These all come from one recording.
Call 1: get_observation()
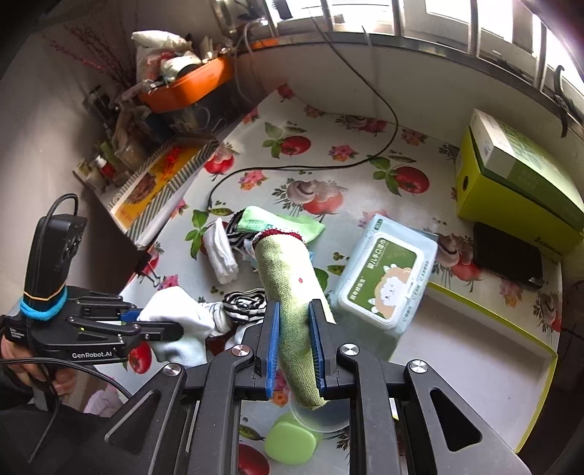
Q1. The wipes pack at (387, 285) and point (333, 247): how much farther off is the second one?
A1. 0.108 meters

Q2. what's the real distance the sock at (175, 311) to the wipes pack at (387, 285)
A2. 0.202 meters

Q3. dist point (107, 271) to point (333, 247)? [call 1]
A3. 1.246 meters

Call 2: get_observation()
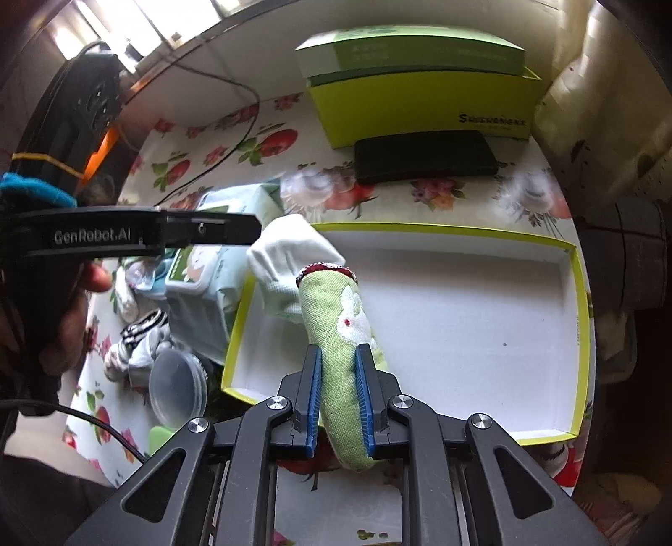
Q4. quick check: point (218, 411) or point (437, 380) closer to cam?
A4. point (437, 380)

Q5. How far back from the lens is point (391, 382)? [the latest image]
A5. 0.094 meters

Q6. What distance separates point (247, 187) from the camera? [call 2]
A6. 0.230 meters

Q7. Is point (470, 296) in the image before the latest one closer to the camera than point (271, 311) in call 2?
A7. no

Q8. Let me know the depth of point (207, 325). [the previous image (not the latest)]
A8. 0.206 meters

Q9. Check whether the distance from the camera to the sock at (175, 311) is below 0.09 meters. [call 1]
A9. no

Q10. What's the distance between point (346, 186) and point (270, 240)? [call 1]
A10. 0.262 meters

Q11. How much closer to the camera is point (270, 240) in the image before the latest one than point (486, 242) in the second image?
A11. 0.040 meters

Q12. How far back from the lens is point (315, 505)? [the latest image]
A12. 0.159 meters

